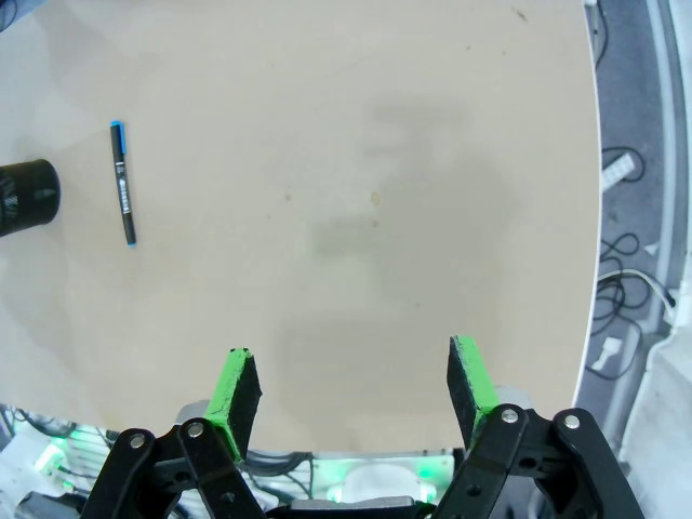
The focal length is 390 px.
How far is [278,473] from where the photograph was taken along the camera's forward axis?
60.5 centimetres

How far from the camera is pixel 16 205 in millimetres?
301

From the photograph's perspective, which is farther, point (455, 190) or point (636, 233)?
point (636, 233)

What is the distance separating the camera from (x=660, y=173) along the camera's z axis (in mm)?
1061

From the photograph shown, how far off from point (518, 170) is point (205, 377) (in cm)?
39.1

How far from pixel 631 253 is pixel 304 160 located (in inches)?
52.67

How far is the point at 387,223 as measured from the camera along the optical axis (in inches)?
13.84

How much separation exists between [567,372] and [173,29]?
557 mm

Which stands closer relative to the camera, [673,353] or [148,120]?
[148,120]

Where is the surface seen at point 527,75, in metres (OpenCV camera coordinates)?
(0.165, -0.177, 0.304)

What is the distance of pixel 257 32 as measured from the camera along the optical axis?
1.017 feet

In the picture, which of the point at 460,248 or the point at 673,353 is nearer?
the point at 460,248

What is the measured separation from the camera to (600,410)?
1336 mm

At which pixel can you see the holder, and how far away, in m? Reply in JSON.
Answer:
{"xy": [27, 196], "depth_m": 0.316}

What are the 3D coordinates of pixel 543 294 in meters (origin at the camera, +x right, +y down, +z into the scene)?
(0.198, 0.028, 0.362)

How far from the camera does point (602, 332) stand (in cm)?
124.1

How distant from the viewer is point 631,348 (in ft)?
4.096

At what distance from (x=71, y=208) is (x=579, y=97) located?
55.0cm
